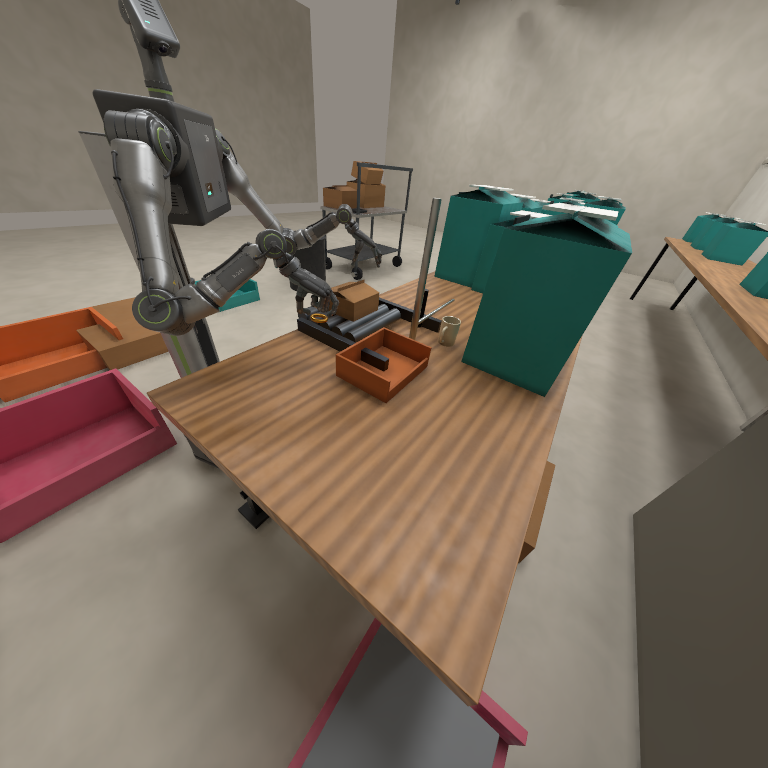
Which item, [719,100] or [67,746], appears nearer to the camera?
[67,746]

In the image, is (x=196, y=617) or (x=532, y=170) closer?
(x=196, y=617)

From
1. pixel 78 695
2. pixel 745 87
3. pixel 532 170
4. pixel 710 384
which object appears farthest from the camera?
pixel 532 170

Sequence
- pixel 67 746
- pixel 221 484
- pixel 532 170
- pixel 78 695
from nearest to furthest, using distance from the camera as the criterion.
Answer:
pixel 67 746, pixel 78 695, pixel 221 484, pixel 532 170

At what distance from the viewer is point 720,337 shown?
3351 millimetres

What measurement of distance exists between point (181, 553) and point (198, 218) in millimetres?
1351

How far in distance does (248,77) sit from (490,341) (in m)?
10.919

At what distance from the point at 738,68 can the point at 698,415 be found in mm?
6400

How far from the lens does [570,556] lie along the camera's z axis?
1368mm

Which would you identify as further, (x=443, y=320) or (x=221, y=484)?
(x=221, y=484)

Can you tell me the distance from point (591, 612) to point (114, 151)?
221.5 centimetres

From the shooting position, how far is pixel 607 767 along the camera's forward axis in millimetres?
879

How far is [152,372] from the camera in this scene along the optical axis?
2.132m

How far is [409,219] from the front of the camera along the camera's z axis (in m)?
8.565

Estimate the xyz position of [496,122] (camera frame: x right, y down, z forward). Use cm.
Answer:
(258.4, -600.6, 637.3)

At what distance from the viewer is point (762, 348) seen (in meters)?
1.271

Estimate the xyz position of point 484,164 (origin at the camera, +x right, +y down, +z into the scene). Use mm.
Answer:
(2485, -5427, 6860)

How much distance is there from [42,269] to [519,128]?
29.073 feet

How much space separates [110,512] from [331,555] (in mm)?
1464

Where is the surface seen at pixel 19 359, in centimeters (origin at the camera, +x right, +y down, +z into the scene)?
(-270.1, -18.2, 205.6)

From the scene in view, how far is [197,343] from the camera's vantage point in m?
1.255

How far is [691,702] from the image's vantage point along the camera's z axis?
33.05 inches

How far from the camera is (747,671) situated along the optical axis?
750mm
